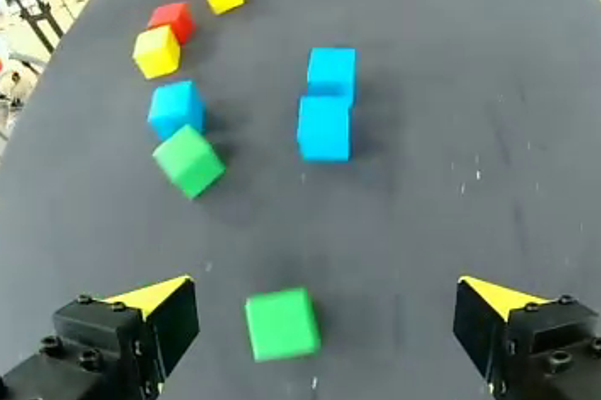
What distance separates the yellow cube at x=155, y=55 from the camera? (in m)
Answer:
0.264 metres, roughly.
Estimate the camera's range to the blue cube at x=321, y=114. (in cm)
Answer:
It's 21.7 centimetres away.
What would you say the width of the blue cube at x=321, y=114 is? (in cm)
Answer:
It measures about 3.0 centimetres.
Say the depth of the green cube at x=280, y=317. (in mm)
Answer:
Estimated at 158 millimetres.
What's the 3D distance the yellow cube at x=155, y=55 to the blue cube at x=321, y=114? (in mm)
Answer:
Roughly 161 millimetres in a straight line.
